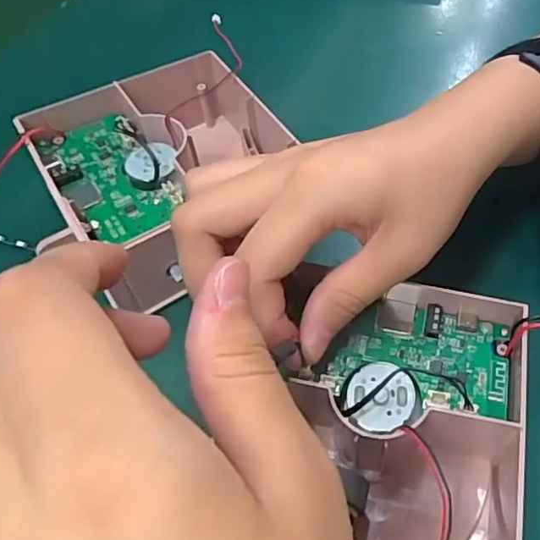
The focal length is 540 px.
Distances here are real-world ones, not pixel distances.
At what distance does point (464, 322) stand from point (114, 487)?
0.15 meters

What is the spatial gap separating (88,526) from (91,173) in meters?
0.21

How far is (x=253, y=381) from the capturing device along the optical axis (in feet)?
0.43

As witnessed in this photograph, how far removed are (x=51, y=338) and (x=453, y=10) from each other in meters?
0.64

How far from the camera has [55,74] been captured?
465 mm

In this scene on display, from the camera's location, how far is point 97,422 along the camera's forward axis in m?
0.11

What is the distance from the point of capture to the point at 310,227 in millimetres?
184

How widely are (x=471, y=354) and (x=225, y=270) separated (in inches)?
4.74

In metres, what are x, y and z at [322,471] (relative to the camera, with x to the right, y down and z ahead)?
(0.013, 0.039, 0.122)

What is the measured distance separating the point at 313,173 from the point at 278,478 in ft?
0.32

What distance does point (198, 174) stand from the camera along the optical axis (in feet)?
0.70

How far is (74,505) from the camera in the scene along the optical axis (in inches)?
4.07

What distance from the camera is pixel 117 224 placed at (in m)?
0.26

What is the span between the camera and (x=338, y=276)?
20.0 centimetres

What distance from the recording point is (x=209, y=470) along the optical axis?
0.365 ft

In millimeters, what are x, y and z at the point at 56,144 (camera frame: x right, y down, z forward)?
(-98, -65, 293)

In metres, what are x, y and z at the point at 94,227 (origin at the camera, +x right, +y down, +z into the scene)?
(-0.070, -0.022, 0.263)

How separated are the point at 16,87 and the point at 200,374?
41.7cm
